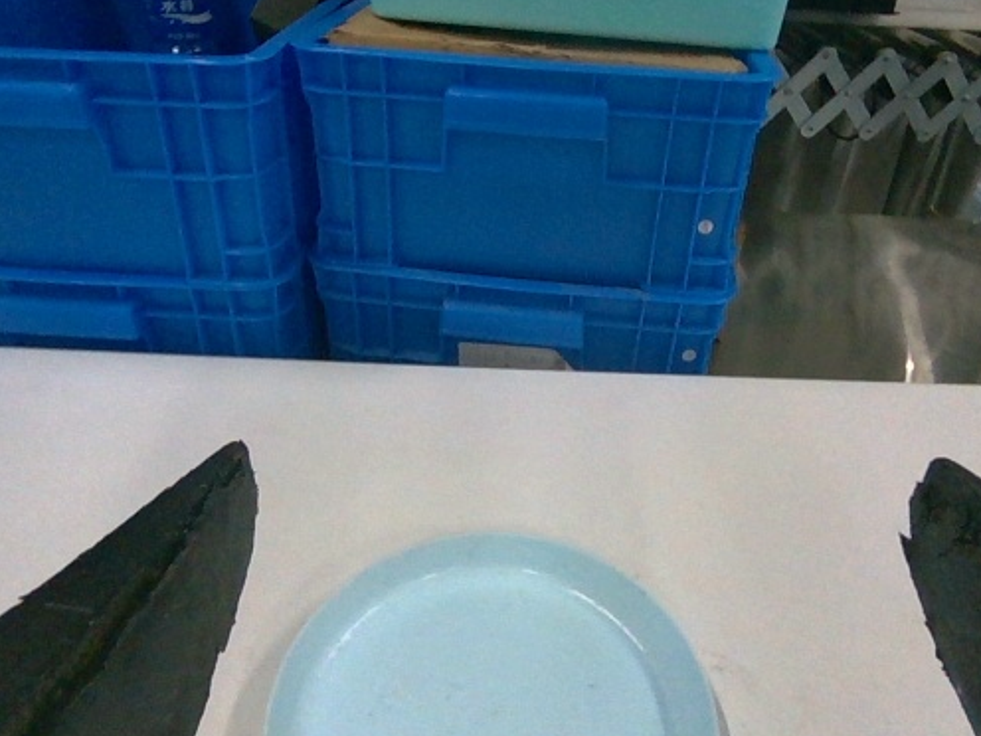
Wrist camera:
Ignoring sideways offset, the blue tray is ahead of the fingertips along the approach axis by 16 cm.
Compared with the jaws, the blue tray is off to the left.
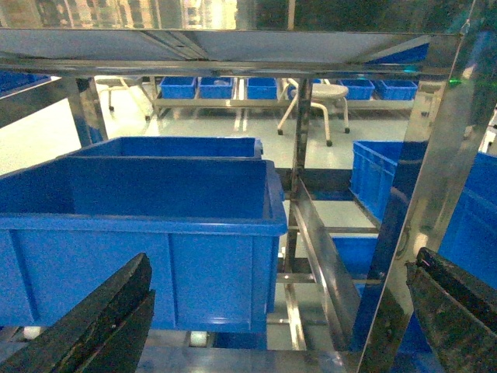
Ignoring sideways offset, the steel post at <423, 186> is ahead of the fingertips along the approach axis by 14 cm.
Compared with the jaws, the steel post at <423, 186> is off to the right.
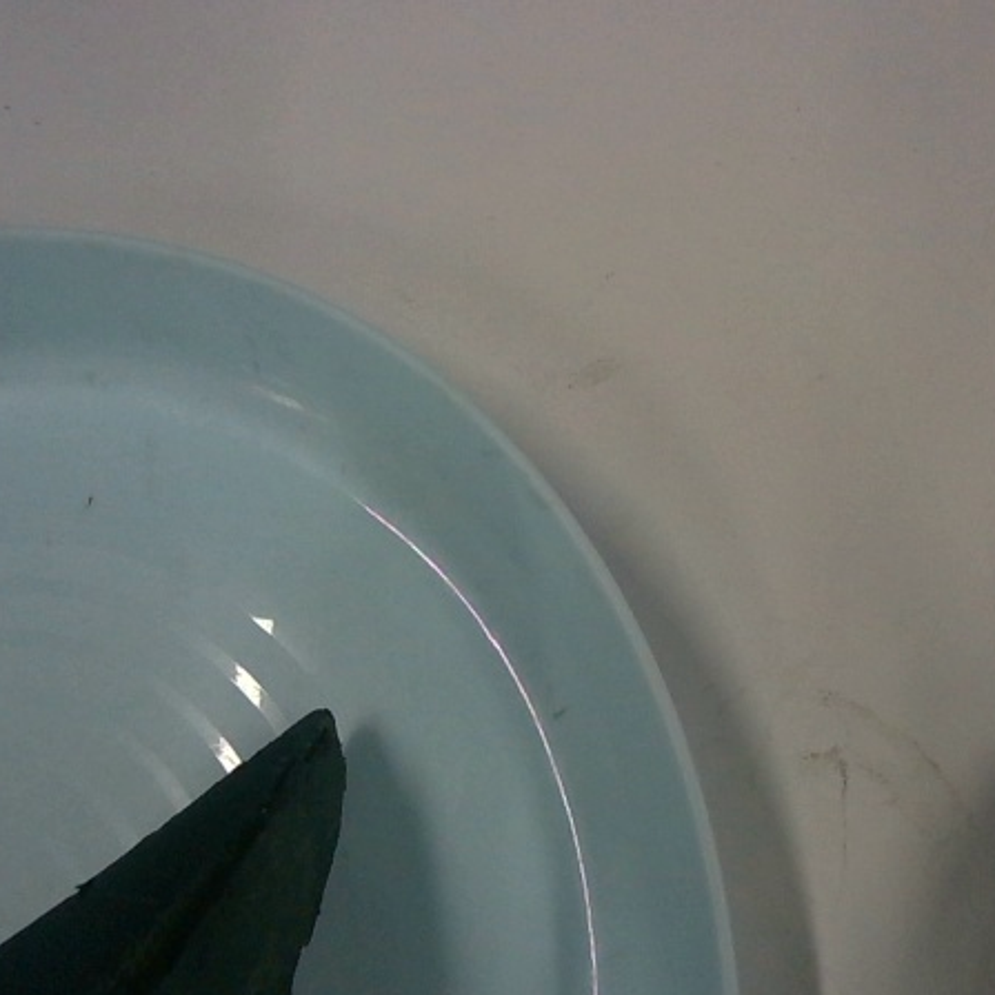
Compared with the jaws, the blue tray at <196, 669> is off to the left.
